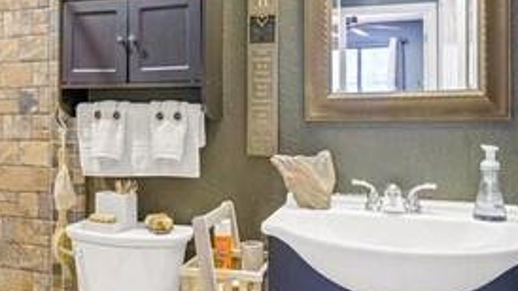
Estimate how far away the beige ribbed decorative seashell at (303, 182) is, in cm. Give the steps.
Endpoints: (270, 163), (334, 163)
True span ≈ 20.7 cm
Apparent span = 334 − 270 = 64 px
Focal length ≈ 520 px
Depth = focal length × true span / apparent span = 520 × 20.7 / 64 = 168.2 cm
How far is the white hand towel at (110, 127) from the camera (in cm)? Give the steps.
Endpoints: (110, 101), (107, 160)
True span ≈ 22.8 cm
Apparent span = √((110 − 107)² + (160 − 101)²) = 59 px
Depth = focal length × true span / apparent span = 520 × 22.8 / 59 = 200.9 cm
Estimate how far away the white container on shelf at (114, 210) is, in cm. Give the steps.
Endpoints: (94, 211), (138, 211)
True span ≈ 16.4 cm
Apparent span = 138 − 94 = 44 px
Depth = focal length × true span / apparent span = 520 × 16.4 / 44 = 193.8 cm
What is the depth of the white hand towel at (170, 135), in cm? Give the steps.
Endpoints: (172, 101), (172, 162)
True span ≈ 22.4 cm
Apparent span = 162 − 101 = 61 px
Depth = focal length × true span / apparent span = 520 × 22.4 / 61 = 191.0 cm
